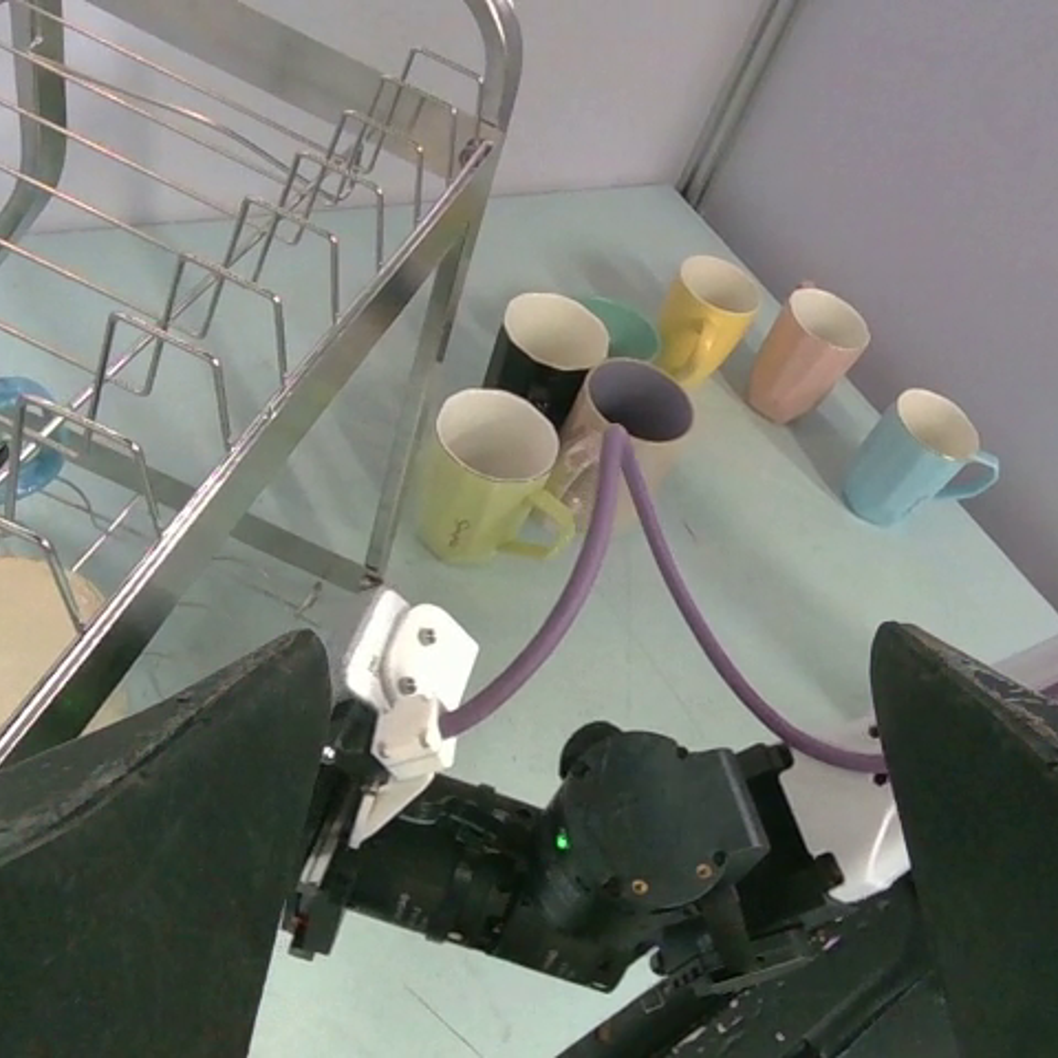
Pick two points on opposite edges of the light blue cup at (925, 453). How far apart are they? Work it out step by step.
Real span ≈ 12.7 cm
Endpoints: (849, 507), (970, 423)
Apparent span = √((970 − 849)² + (507 − 423)²) = 147 px
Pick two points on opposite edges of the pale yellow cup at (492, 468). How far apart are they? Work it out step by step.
Real span ≈ 11.2 cm
Endpoints: (487, 388), (498, 551)
Apparent span = √((498 − 487)² + (551 − 388)²) = 163 px
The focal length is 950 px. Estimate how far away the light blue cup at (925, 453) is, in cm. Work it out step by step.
Distance from the camera = focal length × real span / apparent span = 950 × 12.7 / 147 = 82.1 cm
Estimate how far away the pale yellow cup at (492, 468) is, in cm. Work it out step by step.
Distance from the camera = focal length × real span / apparent span = 950 × 11.2 / 163 = 65.3 cm
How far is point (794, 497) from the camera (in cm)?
86.4
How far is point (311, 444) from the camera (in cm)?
70.8
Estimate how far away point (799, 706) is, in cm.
72.1
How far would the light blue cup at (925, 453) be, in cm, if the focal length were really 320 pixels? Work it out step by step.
Distance from the camera = focal length × real span / apparent span = 320 × 12.7 / 147 = 27.6 cm
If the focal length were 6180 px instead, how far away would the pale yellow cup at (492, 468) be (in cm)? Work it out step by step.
Distance from the camera = focal length × real span / apparent span = 6180 × 11.2 / 163 = 424.6 cm
